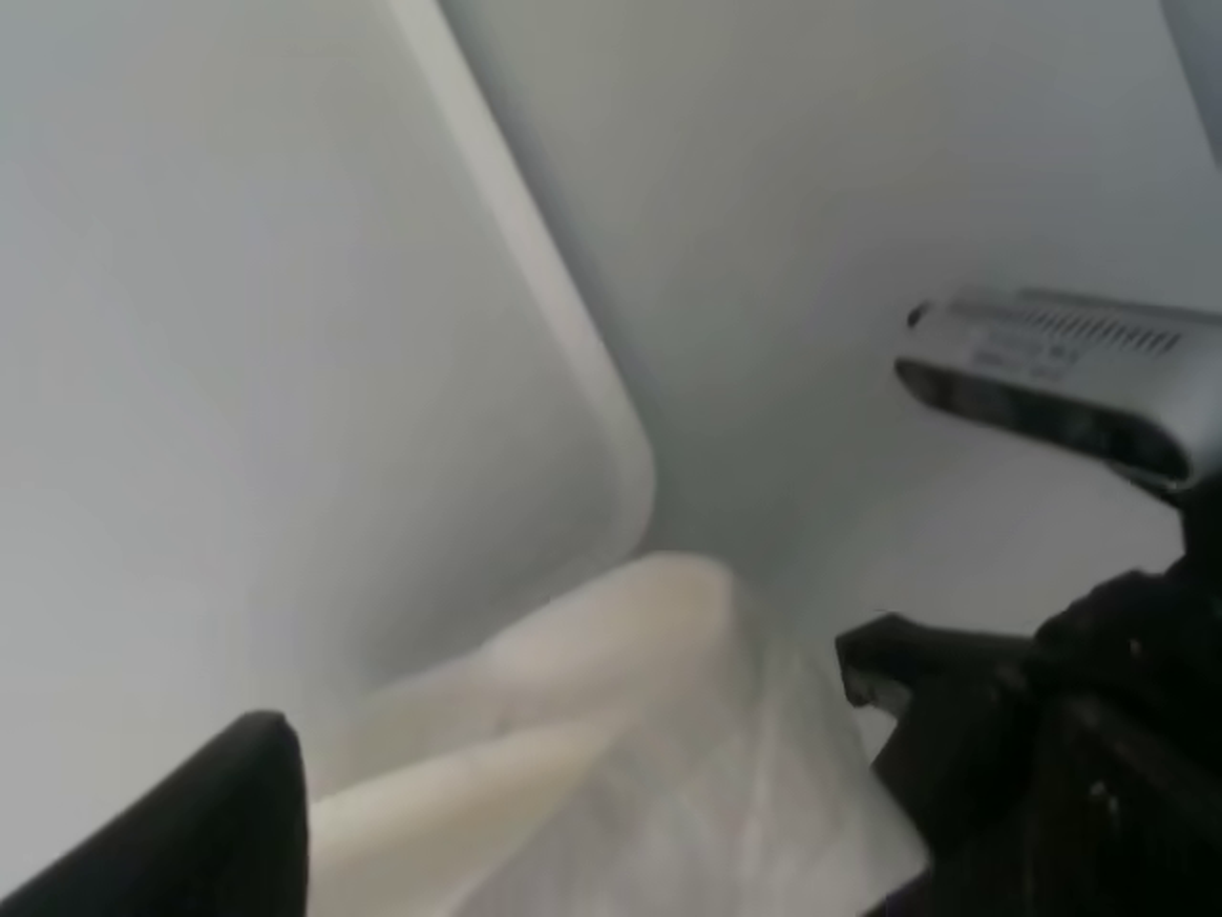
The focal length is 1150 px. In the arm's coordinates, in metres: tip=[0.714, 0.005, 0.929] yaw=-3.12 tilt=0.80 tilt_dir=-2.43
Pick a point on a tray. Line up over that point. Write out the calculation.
Tray: pixel (287, 383)
Going straight down, the gripper lands at: (122, 643)
Error right in the picture ≈ 0.039 m
Error up in the picture ≈ 0.065 m
Picture right, in the arm's axes = (cos(yaw), sin(yaw)) = (cos(-3.12), sin(-3.12)) = (-1.000, -0.022)
Picture up, in the arm's axes = (-sin(yaw), cos(yaw)) = (0.022, -1.000)
Move = error right · picture right + error up · picture up = 0.039 · (-1.000, -0.022) + 0.065 · (0.022, -1.000) = (-0.038, -0.066) m
New position = tip + move = (0.714, 0.005) + (-0.038, -0.066) = (0.676, -0.061) m
Length of the move = √((-0.038)² + (-0.066)²) = 0.076 m
Lined up already (within 0.02 m)? 0.076 ≥ 0.02, so no
